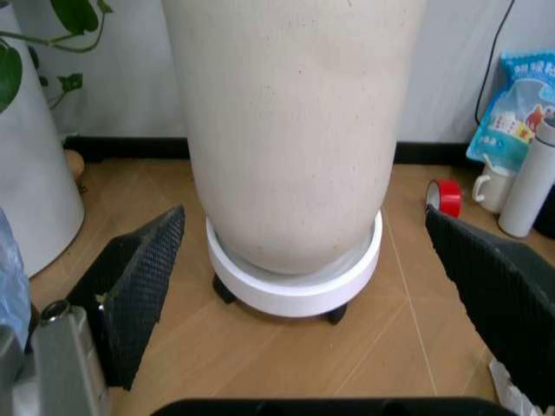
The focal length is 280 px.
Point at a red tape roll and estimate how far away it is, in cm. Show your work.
Position in the image: (444, 197)
Opposite edges: (426, 198), (460, 198)
Size in pixels = 460 − 426 = 34 px
Real size ≈ 8.5 cm
Depth = focal length × real size ÷ size in pixels = 280 × 8.5 ÷ 34 = 70.0 cm
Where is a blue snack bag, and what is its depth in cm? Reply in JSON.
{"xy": [506, 132], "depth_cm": 73.4}
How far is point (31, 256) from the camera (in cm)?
65.0
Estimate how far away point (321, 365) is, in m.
0.528
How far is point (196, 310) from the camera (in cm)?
60.7
